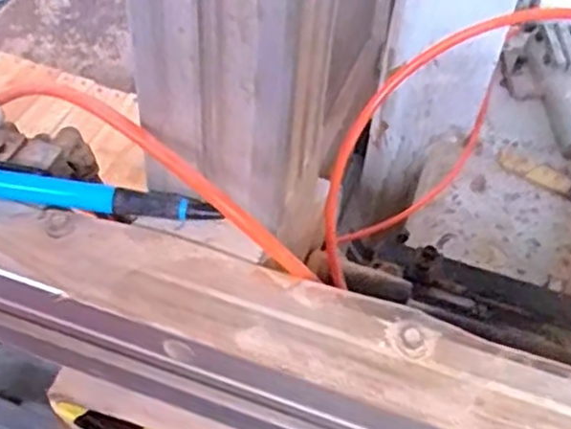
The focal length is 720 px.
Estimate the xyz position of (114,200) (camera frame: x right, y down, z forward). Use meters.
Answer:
(-0.076, -0.006, 0.319)

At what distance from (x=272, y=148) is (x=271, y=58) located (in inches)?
1.75

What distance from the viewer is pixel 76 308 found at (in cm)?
31.2

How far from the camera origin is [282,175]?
31.0 cm

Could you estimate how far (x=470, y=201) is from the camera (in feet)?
2.69

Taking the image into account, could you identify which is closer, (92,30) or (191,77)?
(191,77)

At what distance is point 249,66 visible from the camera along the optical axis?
0.26m

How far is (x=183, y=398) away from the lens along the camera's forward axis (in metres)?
0.35

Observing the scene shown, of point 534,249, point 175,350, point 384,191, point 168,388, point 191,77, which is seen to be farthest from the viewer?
point 384,191

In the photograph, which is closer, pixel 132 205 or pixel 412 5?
pixel 132 205

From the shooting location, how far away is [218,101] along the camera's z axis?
0.932ft

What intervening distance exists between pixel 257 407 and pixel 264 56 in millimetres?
159

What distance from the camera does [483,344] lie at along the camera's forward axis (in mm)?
286

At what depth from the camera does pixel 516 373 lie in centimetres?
28.1

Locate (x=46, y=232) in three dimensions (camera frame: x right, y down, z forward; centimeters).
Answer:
(-10.3, 0.8, 30.9)

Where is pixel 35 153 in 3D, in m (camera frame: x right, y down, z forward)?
(-0.120, -0.029, 0.346)

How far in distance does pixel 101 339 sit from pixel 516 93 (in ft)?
2.41

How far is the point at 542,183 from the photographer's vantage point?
848 millimetres

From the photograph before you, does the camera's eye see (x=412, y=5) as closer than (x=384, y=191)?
Yes

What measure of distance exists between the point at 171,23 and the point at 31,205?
11.0cm

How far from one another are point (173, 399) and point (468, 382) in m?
0.15

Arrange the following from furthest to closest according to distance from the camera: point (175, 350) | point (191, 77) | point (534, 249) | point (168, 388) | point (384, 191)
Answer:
point (384, 191) > point (534, 249) > point (168, 388) > point (175, 350) > point (191, 77)

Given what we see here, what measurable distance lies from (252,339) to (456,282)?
0.30m
